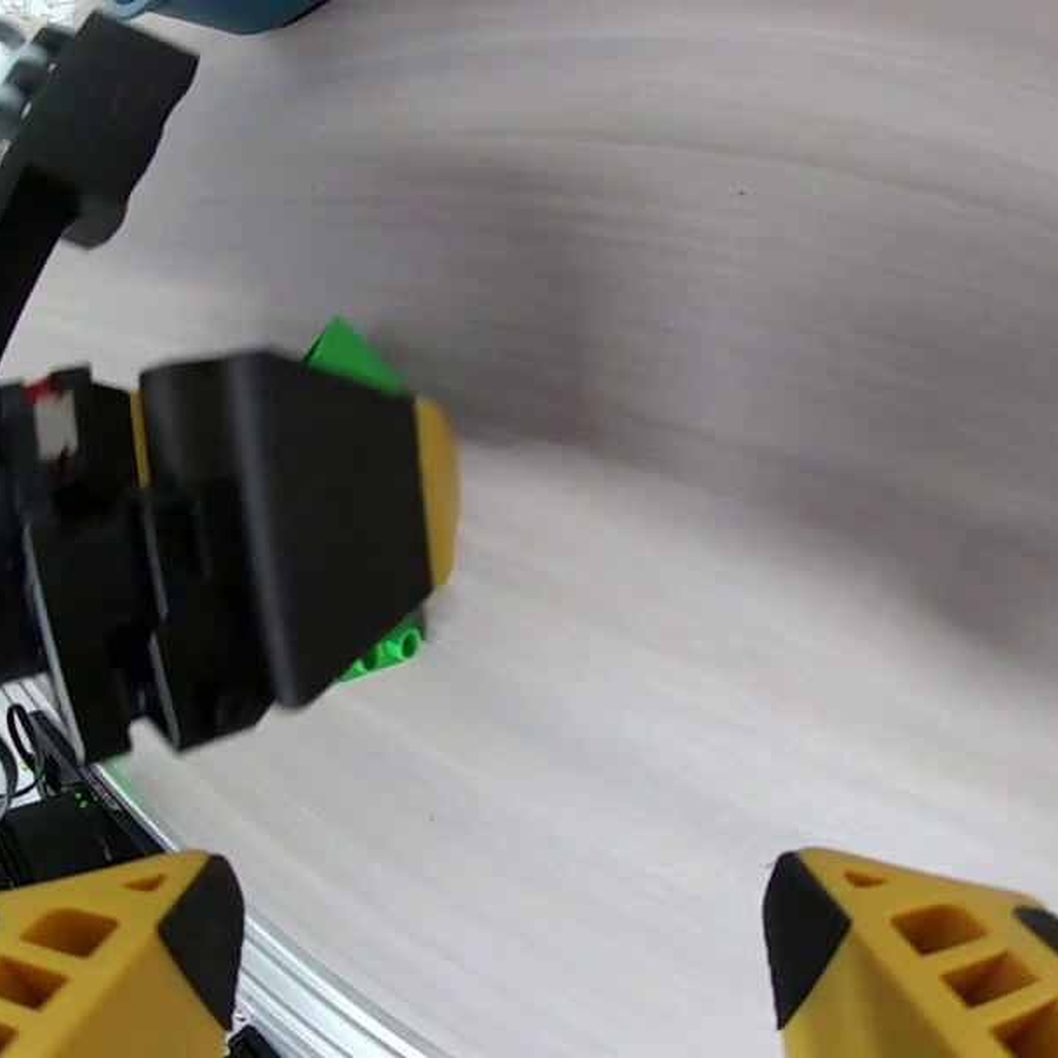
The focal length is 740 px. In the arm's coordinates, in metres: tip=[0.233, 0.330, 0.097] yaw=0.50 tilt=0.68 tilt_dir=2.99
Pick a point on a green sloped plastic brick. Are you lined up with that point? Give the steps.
Green sloped plastic brick: pixel (354, 350)
Going straight down, the gripper lands at: (724, 723)
Offset right in the image ≈ -0.104 m
Offset up in the image ≈ 0.092 m
Image right, in the arm's axes = (cos(yaw), sin(yaw)) = (cos(0.50), sin(0.50)) = (0.878, 0.479)
Image up, in the arm's axes = (-sin(yaw), cos(yaw)) = (-0.479, 0.878)
Move = offset right × image right + offset up × image up = -0.104 × (0.878, 0.479) + 0.092 × (-0.479, 0.878) = (-0.135, 0.031) m
Target = tip + move = (0.233, 0.330) + (-0.135, 0.031) = (0.098, 0.361) m
Length of the move = √((-0.135)² + 0.031²) = 0.139 m
Lined up (within 0.02 m)? 0.139 ≥ 0.02, so no
